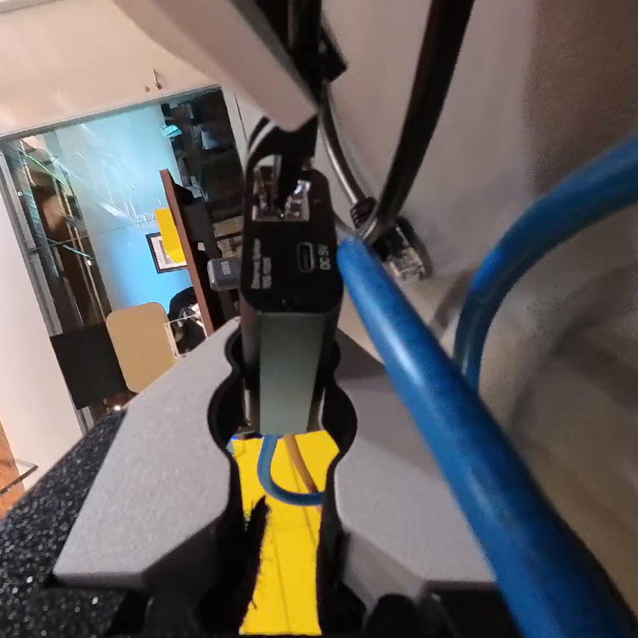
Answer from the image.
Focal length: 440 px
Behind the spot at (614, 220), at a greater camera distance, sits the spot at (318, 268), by 2.2 centimetres.
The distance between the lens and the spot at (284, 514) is 31.0 centimetres.
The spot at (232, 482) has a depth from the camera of 7.3 centimetres.
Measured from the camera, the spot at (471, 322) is 8.6 centimetres away.
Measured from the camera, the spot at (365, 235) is 11.5 centimetres away.
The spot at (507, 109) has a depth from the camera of 8.9 centimetres.
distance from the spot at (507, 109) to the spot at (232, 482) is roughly 8.4 centimetres
